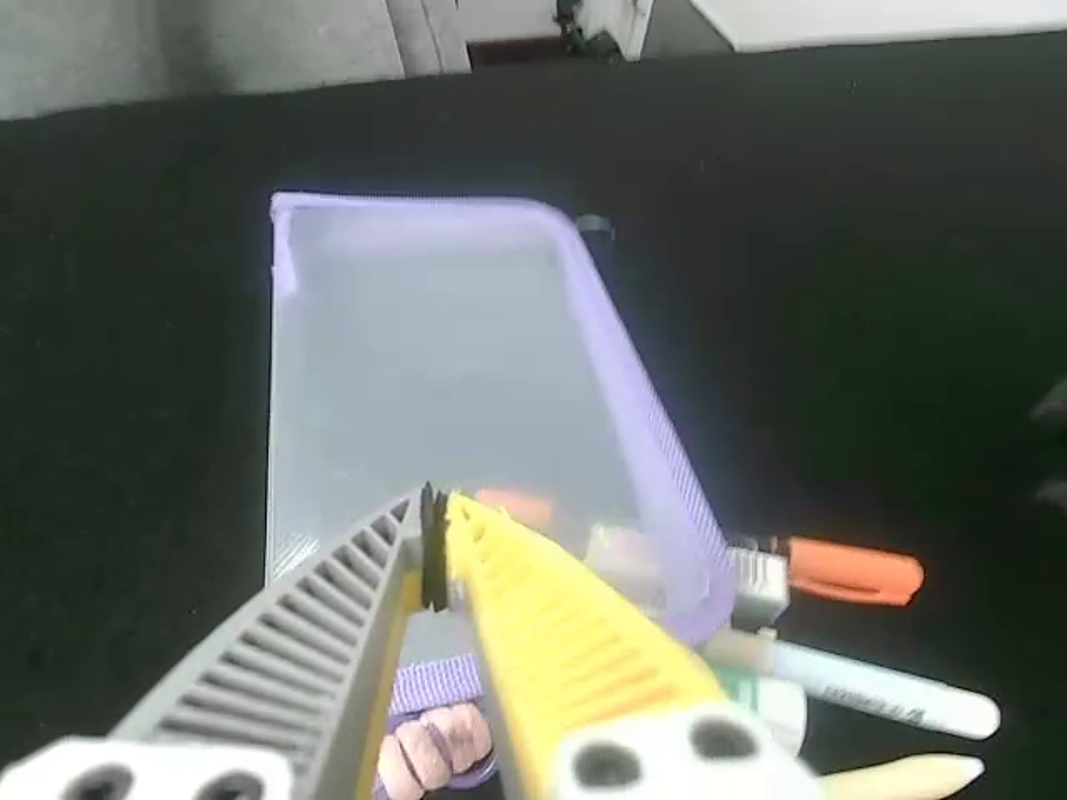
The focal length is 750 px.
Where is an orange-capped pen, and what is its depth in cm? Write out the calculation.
Position in the image: (831, 570)
Opposite edges: (840, 599), (849, 546)
Apparent size = √((849 - 840)² + (599 - 546)²) = 54 px
True size ≈ 1.6 cm
Depth = focal length · true size / apparent size = 750 · 1.6 / 54 = 22.2 cm
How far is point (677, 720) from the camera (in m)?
0.076
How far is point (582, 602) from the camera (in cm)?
10.0
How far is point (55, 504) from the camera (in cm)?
25.9
